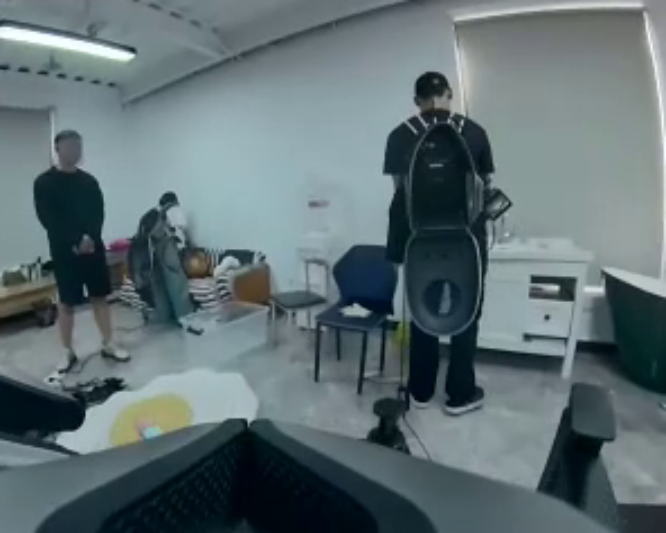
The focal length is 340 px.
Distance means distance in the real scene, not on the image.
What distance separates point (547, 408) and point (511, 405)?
0.203m

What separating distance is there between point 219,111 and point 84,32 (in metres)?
1.529

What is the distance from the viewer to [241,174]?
3205 mm

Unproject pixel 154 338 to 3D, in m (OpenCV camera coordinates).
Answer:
(-1.490, 0.627, 2.575)

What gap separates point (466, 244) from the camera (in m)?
1.423

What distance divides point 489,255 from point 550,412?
950 millimetres

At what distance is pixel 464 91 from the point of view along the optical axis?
7.908ft

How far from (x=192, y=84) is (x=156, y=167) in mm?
1096

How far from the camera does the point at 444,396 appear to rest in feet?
6.217

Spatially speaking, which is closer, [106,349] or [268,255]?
[106,349]

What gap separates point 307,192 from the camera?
9.776ft

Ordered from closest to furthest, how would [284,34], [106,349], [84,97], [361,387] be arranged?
[361,387], [106,349], [284,34], [84,97]

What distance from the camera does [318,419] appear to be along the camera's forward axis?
1702 mm

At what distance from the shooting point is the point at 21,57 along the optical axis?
215.6 centimetres

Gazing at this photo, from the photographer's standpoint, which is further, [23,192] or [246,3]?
[23,192]

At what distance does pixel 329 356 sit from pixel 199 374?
0.995m

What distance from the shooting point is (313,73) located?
9.014 ft

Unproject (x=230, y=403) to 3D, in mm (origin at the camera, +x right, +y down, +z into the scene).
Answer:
(-436, 617, 1401)

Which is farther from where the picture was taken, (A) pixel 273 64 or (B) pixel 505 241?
(A) pixel 273 64

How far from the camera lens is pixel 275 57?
9.333 ft

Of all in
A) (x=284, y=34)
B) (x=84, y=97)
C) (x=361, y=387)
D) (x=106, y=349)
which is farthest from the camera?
(x=84, y=97)

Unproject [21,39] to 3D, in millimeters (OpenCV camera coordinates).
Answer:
(-2056, -1609, 1440)

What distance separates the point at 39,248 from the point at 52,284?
0.604 metres
